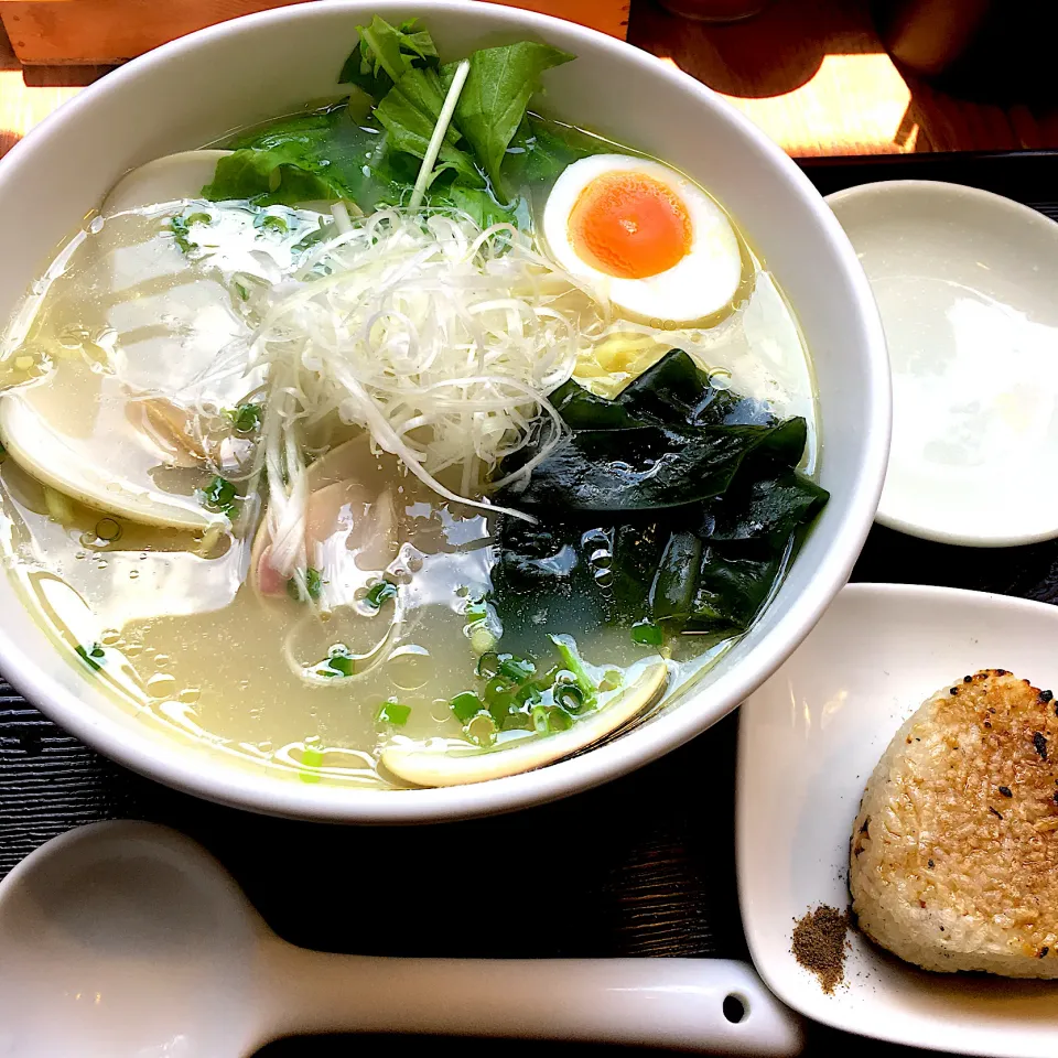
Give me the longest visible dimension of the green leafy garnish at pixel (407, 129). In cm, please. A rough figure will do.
About 10 cm
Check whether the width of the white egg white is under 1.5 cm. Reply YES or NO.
NO
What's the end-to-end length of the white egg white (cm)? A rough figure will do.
About 5 cm
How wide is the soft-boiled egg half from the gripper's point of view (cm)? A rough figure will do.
About 4 cm
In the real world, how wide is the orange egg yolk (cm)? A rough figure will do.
About 3 cm
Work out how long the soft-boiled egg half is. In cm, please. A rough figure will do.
About 5 cm
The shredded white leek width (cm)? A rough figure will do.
About 8 cm
